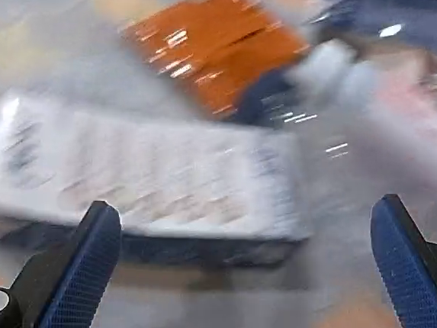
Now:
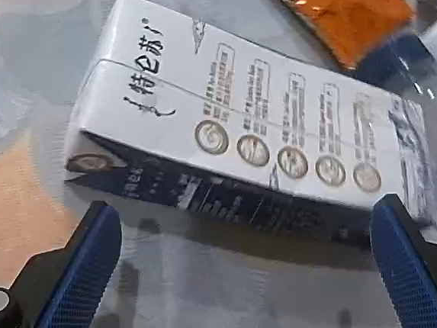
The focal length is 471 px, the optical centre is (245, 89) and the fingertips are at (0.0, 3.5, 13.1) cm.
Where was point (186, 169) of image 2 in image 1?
[65, 225]
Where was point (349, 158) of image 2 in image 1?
[207, 195]
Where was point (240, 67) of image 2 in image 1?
[101, 135]
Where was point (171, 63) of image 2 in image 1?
[46, 142]
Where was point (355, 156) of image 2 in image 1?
[212, 193]
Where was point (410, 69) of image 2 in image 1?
[282, 102]
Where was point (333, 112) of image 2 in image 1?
[190, 158]
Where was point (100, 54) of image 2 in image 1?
out of view
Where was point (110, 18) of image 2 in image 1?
out of view
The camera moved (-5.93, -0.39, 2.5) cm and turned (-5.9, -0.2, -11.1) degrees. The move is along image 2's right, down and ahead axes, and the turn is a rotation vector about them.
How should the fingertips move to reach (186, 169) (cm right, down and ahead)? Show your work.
In image 1: (65, 225)
Lens distortion: too large to triangulate
Depth by eye ≈ 13.3 cm
Right of the camera = (x - centre x) × depth / focal length = (186 - 245) × 13.3 / 471 = -1.7 cm
Down from the camera = (y - centre y) × depth / focal length = (169 - 89) × 13.3 / 471 = 2.3 cm
From the fingertips = (right, down, depth) - fingertips = (-1.7, 2.3, 13.3) - (0.0, 3.5, 13.1) = (-1.7, -1.2, 0.2) cm
Between the fingers? maybe
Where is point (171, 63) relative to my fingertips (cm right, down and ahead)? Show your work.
In image 1: (46, 142)
Lens distortion: too large to triangulate
Depth by eye ≈ 14.3 cm
Right of the camera = (x - centre x) × depth / focal length = (171 - 245) × 14.3 / 471 = -2.2 cm
Down from the camera = (y - centre y) × depth / focal length = (63 - 89) × 14.3 / 471 = -0.8 cm
From the fingertips = (right, down, depth) - fingertips = (-2.2, -0.8, 14.3) - (0.0, 3.5, 13.1) = (-2.2, -4.3, 1.2) cm
Between the fingers? no
